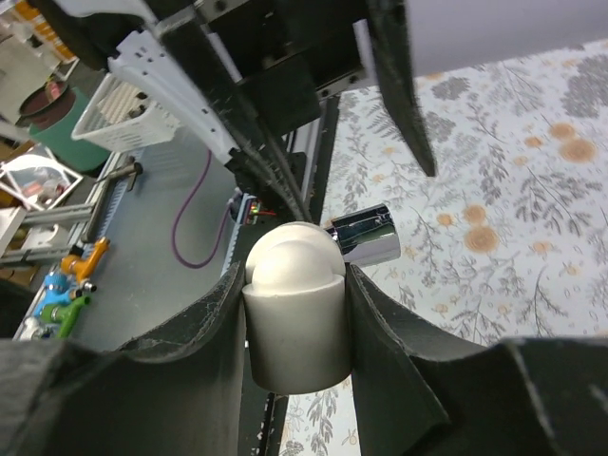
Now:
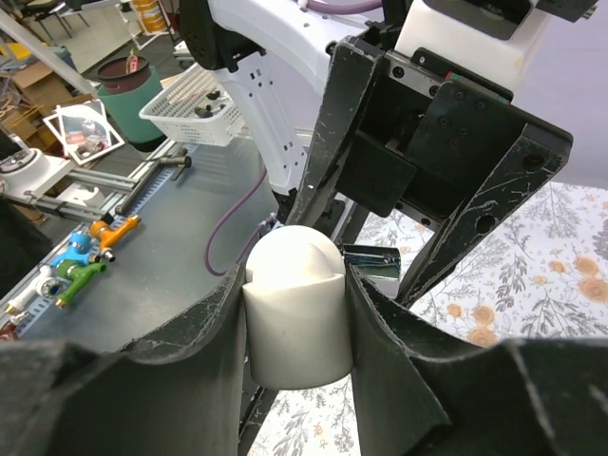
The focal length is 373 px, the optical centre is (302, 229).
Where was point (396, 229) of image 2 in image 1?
[364, 161]
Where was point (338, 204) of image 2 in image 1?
[299, 157]
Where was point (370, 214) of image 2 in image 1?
[334, 155]
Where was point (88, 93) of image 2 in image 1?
[28, 140]
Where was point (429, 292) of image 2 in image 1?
[415, 209]
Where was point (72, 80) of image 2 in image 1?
[9, 134]
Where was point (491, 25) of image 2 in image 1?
out of view
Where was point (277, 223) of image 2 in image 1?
[246, 196]
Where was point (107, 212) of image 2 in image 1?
[74, 244]
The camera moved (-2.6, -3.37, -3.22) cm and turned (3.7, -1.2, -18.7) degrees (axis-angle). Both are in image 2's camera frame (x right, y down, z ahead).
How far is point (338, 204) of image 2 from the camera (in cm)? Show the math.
Same point in image 1: (299, 157)
Lens distortion: small
Without the rotation = (299, 157) rotated by (-3.7, 1.2, 18.7) degrees = (326, 185)
Parallax in y = 185 − 204 = -19 px
Pixels from centre = 185 − 229 = -44 px
Depth = (focal length × move down − pixels from centre × move ahead) ÷ parallax = (373 × (-3.37) − (-44) × (-3.22)) ÷ (-19) = (-1257.01 − 141.68) ÷ (-19) = -1398.69 ÷ (-19) = 73.6 cm
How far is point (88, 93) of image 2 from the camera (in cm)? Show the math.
Same point in image 1: (28, 140)
Lens distortion: small
Without the rotation = (28, 140) rotated by (-3.7, 1.2, 18.7) degrees = (83, 87)
Parallax in y = 87 − 93 = -6 px, too small to triangulate
Estimated depth ≈ 305.4 cm
